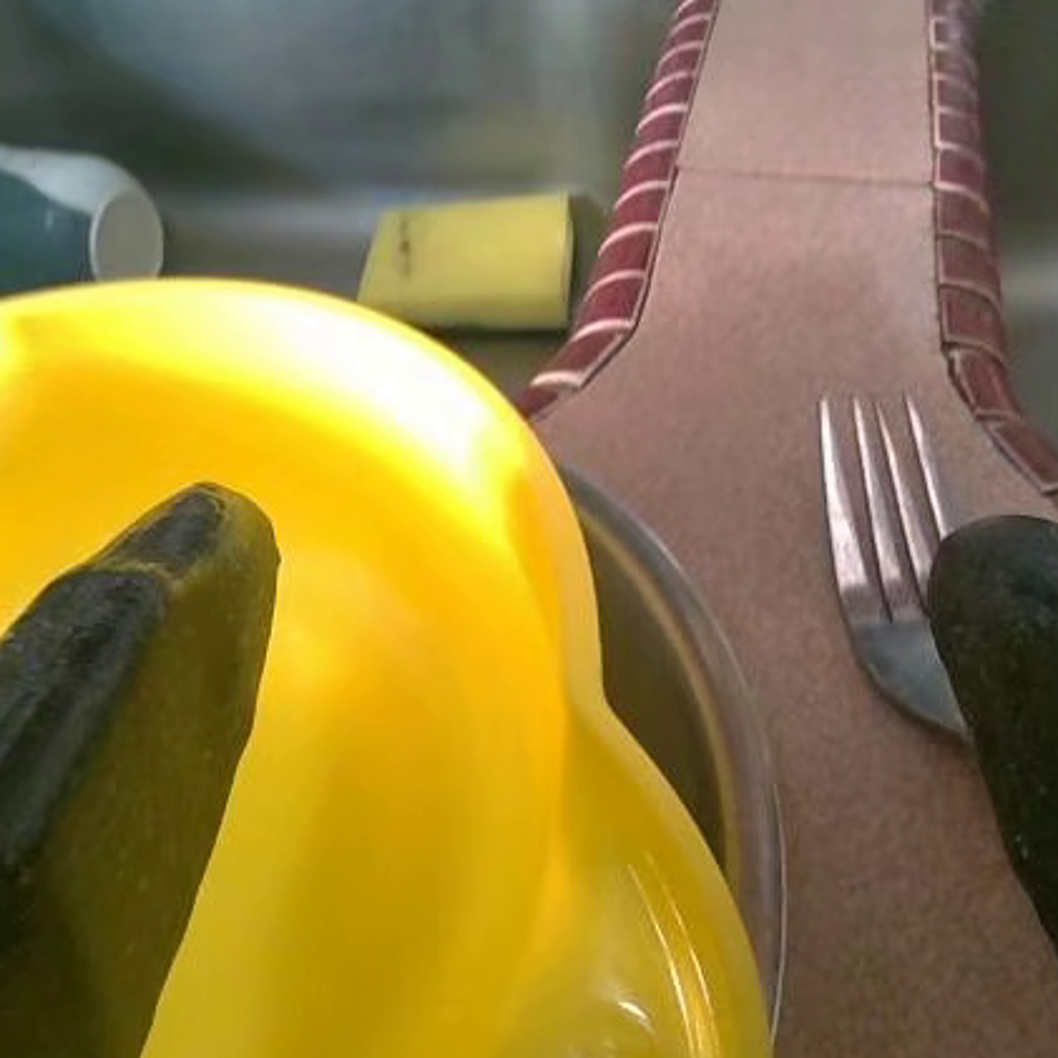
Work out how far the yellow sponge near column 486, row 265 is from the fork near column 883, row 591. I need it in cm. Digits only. 32.7
